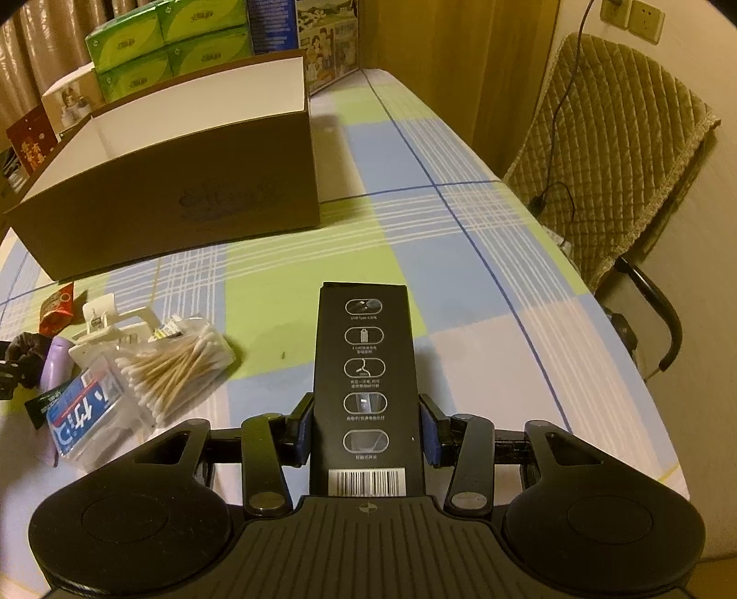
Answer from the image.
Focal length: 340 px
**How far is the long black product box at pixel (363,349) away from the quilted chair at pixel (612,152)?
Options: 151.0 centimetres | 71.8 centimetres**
71.8 centimetres

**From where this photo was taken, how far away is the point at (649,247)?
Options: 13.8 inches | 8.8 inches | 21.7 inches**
21.7 inches

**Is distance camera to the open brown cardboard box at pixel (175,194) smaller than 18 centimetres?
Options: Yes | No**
No

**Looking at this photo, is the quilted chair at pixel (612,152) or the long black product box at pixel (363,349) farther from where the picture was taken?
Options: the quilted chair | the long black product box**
the quilted chair

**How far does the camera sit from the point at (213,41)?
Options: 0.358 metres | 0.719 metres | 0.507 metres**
0.358 metres

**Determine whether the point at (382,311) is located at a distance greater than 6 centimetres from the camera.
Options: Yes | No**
Yes

